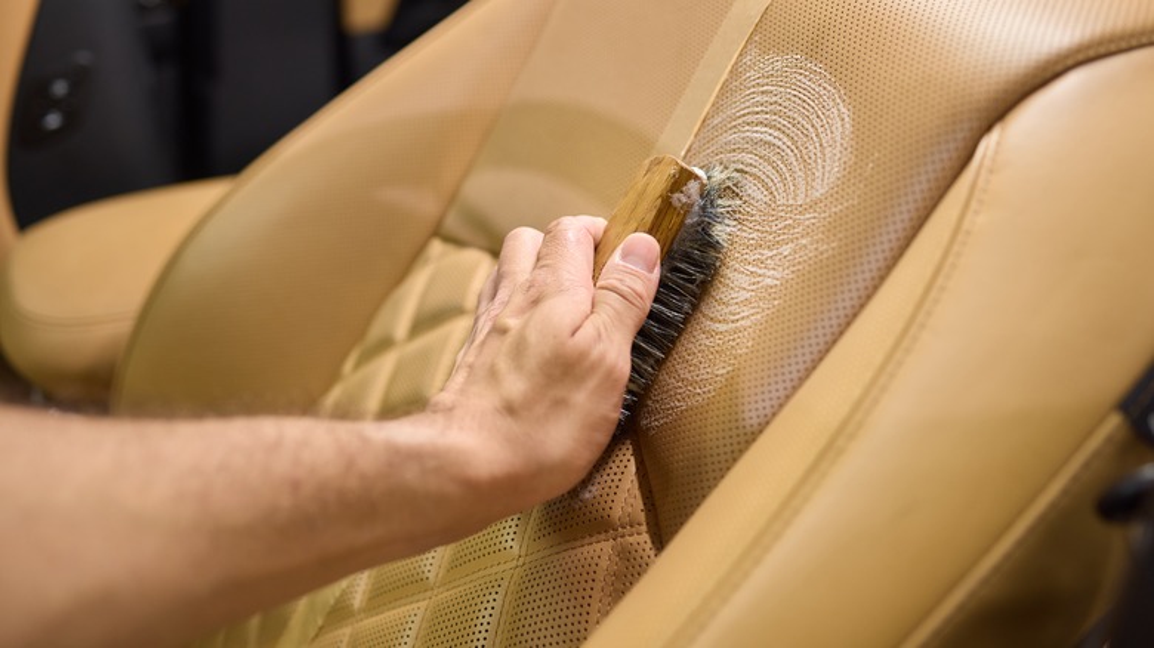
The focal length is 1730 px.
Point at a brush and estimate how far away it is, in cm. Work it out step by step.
Location: (682, 253)
Edges: (623, 428), (685, 164)
Size in the image = √((685 − 623)² + (428 − 164)²) = 271 px
Actual size ≈ 11.5 cm
Depth = focal length × actual size ÷ size in the image = 1730 × 11.5 ÷ 271 = 73.4 cm
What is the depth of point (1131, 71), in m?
0.653
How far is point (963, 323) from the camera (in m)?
0.638
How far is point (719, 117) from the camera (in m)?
0.767
